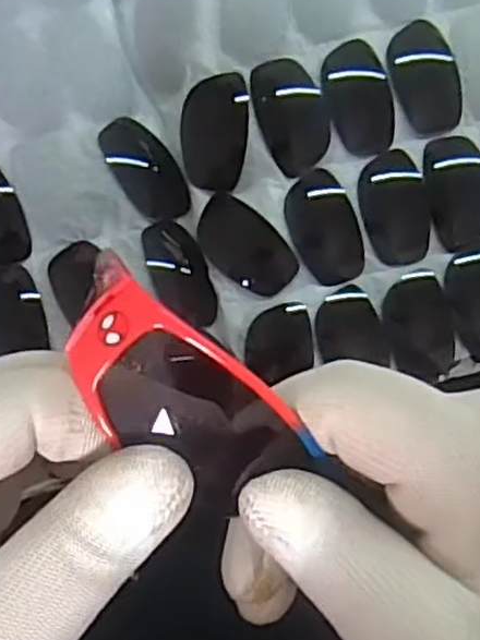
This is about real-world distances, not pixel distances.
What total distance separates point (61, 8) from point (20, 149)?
0.071m

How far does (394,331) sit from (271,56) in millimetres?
153

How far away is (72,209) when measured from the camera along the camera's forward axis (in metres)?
0.368

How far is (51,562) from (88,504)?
0.014 metres

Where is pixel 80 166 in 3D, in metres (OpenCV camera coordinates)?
(-0.077, -0.074, 0.369)

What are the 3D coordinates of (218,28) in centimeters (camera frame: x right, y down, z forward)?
(-1.0, -14.0, 36.9)

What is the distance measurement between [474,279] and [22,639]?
1.012 ft

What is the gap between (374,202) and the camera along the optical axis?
1.305 feet

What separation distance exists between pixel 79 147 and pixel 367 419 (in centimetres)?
24.8

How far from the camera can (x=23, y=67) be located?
36.8cm

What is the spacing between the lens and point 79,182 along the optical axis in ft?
1.210

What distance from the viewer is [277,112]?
39.7 centimetres

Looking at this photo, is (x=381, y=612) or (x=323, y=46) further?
(x=323, y=46)

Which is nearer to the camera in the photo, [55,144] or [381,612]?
[381,612]

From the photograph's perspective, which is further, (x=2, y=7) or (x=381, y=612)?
(x=2, y=7)

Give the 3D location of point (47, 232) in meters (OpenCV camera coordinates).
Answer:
(-0.092, -0.041, 0.364)

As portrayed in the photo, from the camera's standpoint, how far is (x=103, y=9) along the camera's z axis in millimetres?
379

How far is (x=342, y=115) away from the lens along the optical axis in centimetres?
40.0

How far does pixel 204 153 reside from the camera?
39.9 centimetres

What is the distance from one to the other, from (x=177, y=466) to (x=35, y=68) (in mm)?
265

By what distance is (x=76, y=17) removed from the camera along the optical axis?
14.68 inches
